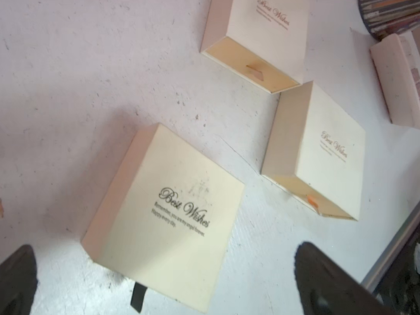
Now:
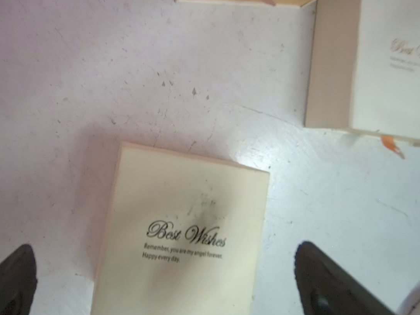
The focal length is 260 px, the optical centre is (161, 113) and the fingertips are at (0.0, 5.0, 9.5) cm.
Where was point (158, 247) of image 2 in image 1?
[164, 209]
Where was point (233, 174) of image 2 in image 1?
[223, 175]
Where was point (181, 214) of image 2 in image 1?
[184, 190]
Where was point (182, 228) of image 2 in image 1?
[183, 201]
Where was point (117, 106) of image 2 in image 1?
[143, 103]
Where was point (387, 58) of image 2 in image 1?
[319, 141]
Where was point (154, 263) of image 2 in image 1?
[158, 220]
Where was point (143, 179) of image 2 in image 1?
[167, 152]
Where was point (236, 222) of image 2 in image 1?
[218, 212]
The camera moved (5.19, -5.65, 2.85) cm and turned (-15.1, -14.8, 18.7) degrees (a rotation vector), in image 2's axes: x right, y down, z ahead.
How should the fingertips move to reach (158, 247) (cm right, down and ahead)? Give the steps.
Match in image 1: (164, 209)
Lens distortion: small
Corrected for the turn = (164, 209) rotated by (15.1, 14.8, -18.7) degrees = (250, 123)
Parallax in y = 123 - 247 = -124 px
Pixels from centre = 123 - 113 = 10 px
Depth = (focal length * move down - pixels from centre * move ahead) / parallax = (260 * (-5.65) - 10 * 2.85) / (-124) = (-1469 - 28.5) / (-124) = -1497.5 / (-124) = 12.1 cm
Right of the camera: about -0.1 cm
Down from the camera: about 5.8 cm
Offset = (right, down, depth) - fingertips = (-0.1, 5.8, 12.1) - (0.0, 5.0, 9.5) = (-0.1, 0.8, 2.6) cm
Between the fingers? no
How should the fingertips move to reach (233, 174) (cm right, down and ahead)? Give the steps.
Match in image 1: (223, 175)
Lens distortion: small
Corrected for the turn = (223, 175) rotated by (15.1, 14.8, -18.7) degrees = (305, 72)
Parallax in y = 72 - 174 = -102 px
Pixels from centre = 72 - 113 = -41 px
Depth = (focal length * move down - pixels from centre * move ahead) / parallax = (260 * (-5.65) - (-41) * 2.85) / (-102) = (-1469 - (-116.85)) / (-102) = -1352.15 / (-102) = 13.3 cm
Right of the camera: about 3.7 cm
Down from the camera: about 2.9 cm
Offset = (right, down, depth) - fingertips = (3.7, 2.9, 13.3) - (0.0, 5.0, 9.5) = (3.7, -2.1, 3.8) cm
Between the fingers? no
